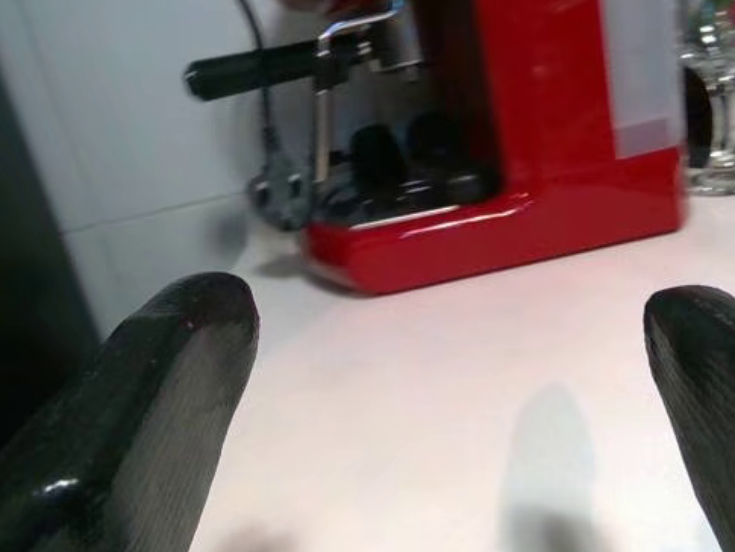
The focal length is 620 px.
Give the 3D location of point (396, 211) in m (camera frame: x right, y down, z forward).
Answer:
(0.018, -0.041, 0.397)

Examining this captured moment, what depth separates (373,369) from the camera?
11.40 inches

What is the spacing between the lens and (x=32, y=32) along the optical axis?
544 mm

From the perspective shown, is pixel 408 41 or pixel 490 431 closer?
pixel 490 431

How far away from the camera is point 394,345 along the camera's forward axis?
0.311 metres

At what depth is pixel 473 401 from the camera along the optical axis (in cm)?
24.2

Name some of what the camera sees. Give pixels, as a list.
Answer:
- wine glass (725, 46)

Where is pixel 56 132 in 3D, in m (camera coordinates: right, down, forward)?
(-0.285, -0.132, 0.574)

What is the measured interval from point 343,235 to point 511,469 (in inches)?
8.39

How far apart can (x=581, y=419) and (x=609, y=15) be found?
236mm

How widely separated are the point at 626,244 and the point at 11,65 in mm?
535

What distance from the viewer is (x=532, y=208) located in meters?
0.363

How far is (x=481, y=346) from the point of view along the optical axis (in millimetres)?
286

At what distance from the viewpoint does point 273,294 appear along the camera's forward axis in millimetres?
419

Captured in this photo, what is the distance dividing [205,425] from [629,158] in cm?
33.7

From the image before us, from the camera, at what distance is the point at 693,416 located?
0.281ft

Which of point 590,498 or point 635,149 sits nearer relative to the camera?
point 590,498

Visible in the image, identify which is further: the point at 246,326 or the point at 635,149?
the point at 635,149
